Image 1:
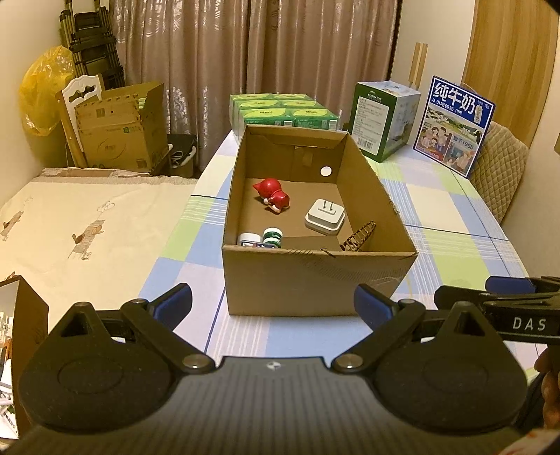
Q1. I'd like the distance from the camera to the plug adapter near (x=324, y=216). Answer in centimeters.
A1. 45.2 cm

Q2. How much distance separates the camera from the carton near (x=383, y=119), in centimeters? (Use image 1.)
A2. 61.6 cm

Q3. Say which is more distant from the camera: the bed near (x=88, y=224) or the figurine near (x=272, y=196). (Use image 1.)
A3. the bed

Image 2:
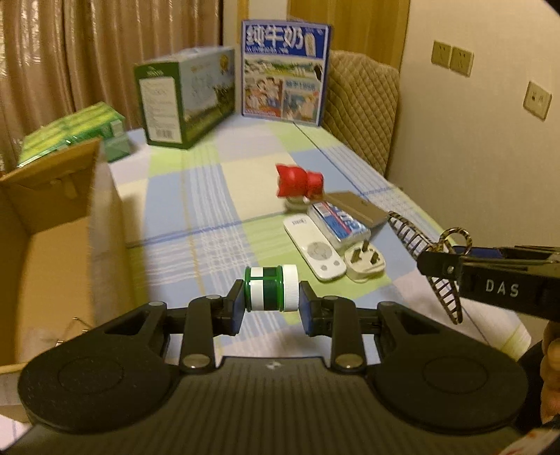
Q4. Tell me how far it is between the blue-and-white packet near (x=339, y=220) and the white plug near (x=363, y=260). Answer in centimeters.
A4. 6.6 cm

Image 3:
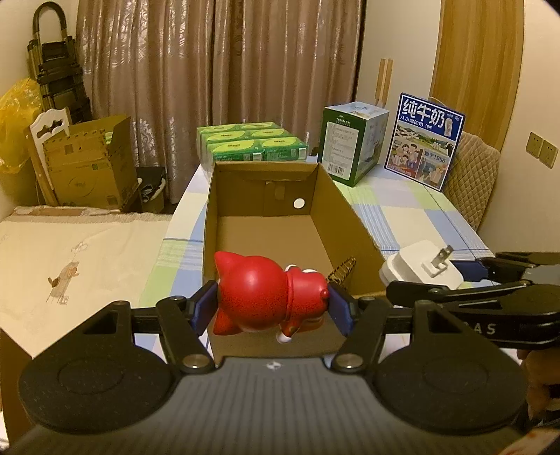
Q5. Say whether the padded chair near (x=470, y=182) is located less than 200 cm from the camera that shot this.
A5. yes

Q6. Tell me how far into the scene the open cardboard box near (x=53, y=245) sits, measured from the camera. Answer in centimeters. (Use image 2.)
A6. 31.4 cm

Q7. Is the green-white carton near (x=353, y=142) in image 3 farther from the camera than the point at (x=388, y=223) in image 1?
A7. yes

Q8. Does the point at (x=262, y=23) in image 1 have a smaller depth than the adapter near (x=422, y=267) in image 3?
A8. no

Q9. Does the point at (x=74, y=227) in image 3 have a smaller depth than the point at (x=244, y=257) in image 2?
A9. no

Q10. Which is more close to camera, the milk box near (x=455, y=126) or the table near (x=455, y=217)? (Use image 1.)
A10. the table

